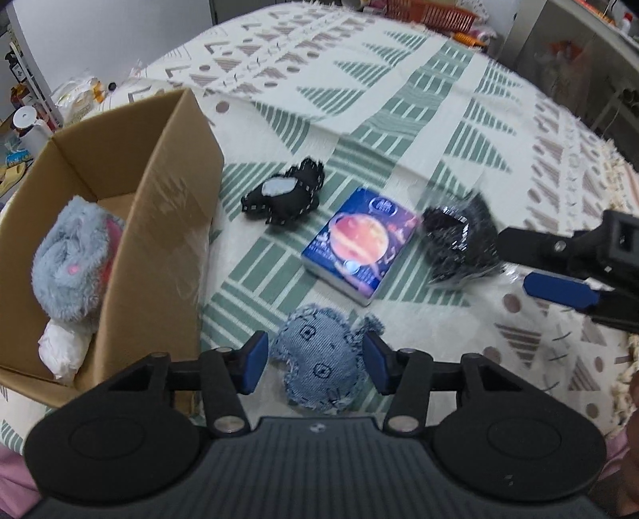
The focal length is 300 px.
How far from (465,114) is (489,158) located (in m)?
0.076

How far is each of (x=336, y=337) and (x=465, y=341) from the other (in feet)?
0.301

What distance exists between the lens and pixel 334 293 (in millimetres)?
193

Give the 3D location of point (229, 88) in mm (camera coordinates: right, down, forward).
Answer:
(-108, -220, 311)

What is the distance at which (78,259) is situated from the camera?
0.135 meters

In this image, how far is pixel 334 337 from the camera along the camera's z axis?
16.5cm

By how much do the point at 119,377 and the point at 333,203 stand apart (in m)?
0.187

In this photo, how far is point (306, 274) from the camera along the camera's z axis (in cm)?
19.9

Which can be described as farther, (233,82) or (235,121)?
(233,82)

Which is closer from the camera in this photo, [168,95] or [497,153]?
[168,95]

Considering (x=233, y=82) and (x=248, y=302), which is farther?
(x=233, y=82)

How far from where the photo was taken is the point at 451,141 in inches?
9.79

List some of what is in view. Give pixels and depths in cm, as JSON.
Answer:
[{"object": "denim plush", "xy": [322, 365], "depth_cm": 15.4}, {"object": "blanket", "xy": [399, 100], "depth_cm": 29.0}]

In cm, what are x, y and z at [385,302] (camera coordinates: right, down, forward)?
(4.6, 2.4, 19.0)

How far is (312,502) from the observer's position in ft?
0.128

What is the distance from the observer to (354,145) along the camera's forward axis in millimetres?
236

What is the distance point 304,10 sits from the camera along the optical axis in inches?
16.48

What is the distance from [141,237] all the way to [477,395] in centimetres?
13.8
